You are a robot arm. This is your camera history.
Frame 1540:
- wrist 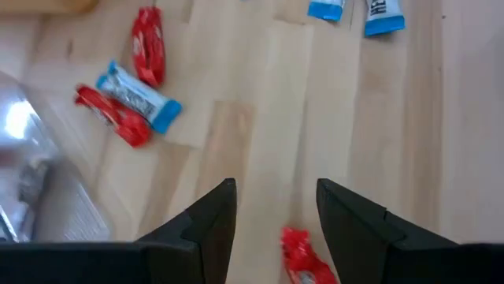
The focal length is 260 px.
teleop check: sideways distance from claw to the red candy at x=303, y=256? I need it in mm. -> 28mm right
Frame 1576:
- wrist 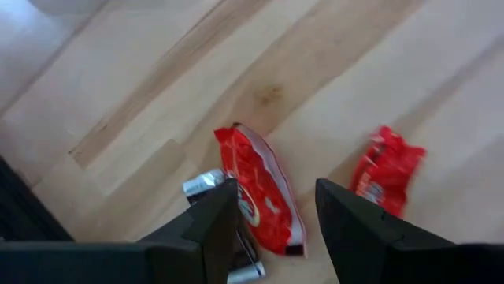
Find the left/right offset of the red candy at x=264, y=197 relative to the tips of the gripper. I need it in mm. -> 4mm left
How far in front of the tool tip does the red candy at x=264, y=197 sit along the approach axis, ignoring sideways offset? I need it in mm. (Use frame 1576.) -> 34mm
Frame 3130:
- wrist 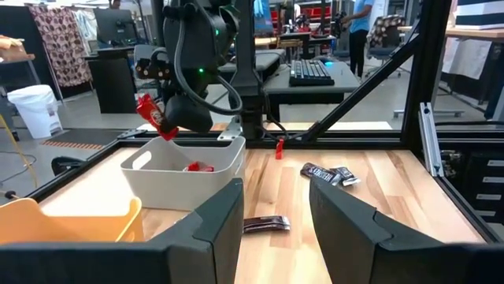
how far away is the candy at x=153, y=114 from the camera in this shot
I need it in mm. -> 356mm
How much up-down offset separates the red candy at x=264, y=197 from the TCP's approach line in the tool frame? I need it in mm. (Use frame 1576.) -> 25mm down
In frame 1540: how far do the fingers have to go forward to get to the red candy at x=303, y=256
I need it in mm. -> 58mm
